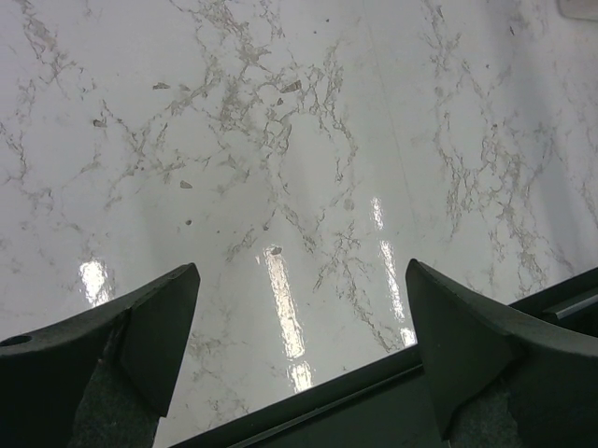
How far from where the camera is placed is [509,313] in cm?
9.2

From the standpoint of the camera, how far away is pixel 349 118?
39.7cm

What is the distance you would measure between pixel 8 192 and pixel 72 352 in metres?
0.28

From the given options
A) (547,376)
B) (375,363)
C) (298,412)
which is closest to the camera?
(547,376)

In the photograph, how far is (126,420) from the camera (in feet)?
0.29

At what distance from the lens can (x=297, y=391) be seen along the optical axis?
35.2cm

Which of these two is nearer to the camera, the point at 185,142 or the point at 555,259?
the point at 185,142

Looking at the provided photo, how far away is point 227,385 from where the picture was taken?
1.078 feet

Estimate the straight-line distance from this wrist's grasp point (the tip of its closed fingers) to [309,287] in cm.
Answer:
22.0

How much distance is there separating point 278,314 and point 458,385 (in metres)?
0.26

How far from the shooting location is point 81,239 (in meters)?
0.29

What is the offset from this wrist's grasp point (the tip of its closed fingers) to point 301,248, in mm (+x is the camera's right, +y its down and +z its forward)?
(-1, 4, 215)

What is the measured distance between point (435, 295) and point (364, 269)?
27.6cm

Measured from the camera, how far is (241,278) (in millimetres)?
341

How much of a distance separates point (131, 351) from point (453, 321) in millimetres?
87

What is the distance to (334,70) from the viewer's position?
0.40 meters

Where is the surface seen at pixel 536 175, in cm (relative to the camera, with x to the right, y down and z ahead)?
(32.2, -7.0, 50.1)

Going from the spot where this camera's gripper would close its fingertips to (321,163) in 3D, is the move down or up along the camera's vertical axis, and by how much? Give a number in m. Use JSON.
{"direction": "up", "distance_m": 0.083}

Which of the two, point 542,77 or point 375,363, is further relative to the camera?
point 542,77

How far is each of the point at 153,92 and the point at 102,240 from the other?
0.448 feet

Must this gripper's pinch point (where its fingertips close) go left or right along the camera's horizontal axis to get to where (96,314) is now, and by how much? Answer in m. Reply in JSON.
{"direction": "left", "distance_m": 0.051}

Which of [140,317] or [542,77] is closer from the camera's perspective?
[140,317]

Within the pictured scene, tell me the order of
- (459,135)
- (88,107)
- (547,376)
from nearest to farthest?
(547,376) < (88,107) < (459,135)

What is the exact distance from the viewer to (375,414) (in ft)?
1.24

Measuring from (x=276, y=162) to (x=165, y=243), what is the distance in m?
0.13

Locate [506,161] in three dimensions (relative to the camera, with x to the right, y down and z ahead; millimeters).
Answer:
(269, -85, 481)

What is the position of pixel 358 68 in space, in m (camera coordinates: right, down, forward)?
(0.060, -0.175, 0.406)
